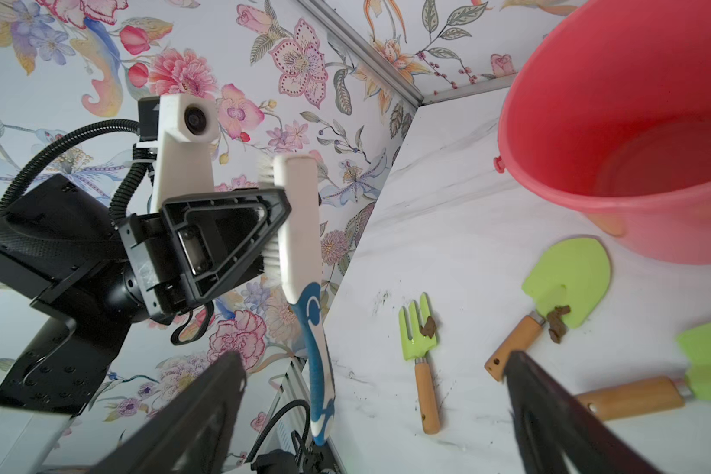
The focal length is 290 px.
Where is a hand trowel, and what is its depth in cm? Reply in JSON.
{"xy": [569, 276], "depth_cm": 34.4}
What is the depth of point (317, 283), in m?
0.184
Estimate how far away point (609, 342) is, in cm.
29.8
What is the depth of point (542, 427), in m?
0.080
